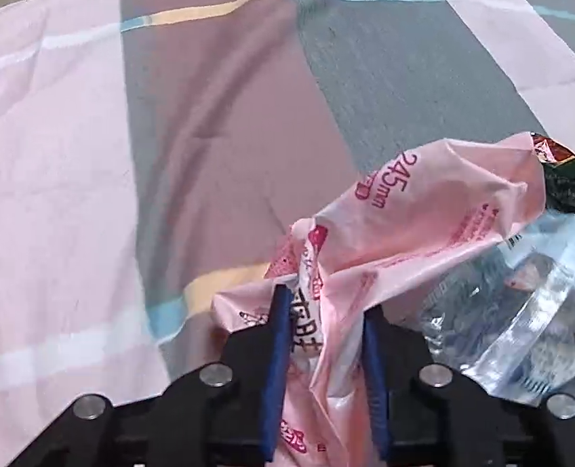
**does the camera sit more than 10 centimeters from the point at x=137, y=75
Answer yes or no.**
Yes.

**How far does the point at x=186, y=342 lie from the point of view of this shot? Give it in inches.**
6.3 inches.

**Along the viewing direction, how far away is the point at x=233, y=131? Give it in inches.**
8.3 inches.

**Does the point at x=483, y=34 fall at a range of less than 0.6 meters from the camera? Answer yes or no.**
Yes.

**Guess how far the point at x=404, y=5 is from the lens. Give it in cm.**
29.2 centimeters.

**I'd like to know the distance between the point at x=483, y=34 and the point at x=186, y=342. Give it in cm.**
31.8 centimeters.

